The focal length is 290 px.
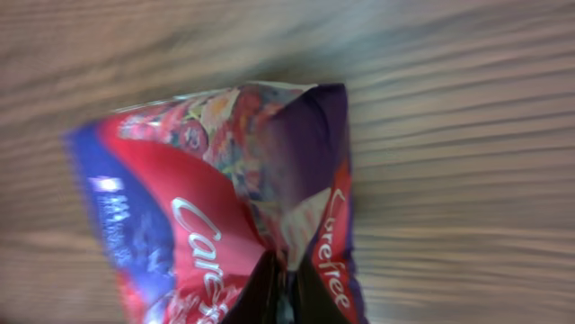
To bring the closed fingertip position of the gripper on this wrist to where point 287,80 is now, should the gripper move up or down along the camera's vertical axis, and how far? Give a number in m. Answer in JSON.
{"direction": "up", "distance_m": 0.078}

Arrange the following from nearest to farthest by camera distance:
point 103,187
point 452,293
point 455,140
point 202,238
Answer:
point 202,238 < point 103,187 < point 455,140 < point 452,293

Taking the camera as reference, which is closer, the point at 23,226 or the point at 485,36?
the point at 485,36

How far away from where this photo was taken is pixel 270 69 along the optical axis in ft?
0.516

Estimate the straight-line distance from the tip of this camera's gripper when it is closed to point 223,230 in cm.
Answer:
2.5

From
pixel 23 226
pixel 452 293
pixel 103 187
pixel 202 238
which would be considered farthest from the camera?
pixel 23 226

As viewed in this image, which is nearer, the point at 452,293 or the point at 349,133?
the point at 349,133

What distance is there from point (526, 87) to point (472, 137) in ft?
0.111

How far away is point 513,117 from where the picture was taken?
150 millimetres

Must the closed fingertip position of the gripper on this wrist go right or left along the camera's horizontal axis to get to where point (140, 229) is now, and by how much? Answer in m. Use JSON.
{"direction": "left", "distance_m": 0.064}

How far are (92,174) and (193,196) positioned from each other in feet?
0.229

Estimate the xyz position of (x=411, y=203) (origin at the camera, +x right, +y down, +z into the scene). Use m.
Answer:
(0.073, 0.025, 0.168)

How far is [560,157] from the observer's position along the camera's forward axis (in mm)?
153

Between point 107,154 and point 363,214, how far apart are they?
0.138 meters

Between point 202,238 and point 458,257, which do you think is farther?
point 458,257

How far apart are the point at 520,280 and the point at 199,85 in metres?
0.221

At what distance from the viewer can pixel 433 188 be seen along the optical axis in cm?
16.4

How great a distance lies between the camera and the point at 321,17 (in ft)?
0.486

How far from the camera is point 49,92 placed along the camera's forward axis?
0.173 m

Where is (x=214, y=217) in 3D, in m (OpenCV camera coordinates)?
(-0.025, 0.020, 0.103)

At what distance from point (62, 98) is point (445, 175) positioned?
228 millimetres

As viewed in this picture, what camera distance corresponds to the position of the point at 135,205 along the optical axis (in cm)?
12.6

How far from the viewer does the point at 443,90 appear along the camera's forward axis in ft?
0.494

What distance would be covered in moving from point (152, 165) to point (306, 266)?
0.072m

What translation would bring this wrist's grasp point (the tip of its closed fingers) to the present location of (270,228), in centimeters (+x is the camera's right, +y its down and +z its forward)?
(-0.4, -1.3, 0.1)

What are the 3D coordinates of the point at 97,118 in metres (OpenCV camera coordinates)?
(-0.113, -0.025, 0.174)

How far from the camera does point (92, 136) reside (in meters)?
0.139
